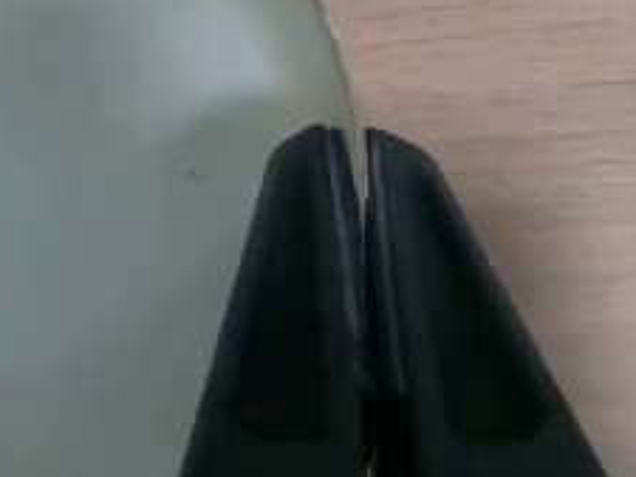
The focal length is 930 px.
depth to the spot at pixel [549, 218]:
5.9 inches
Distance (the spot at pixel [549, 218], the spot at pixel [462, 18]):
1.6 inches
the spot at pixel [462, 18] distance from lens:
6.4 inches
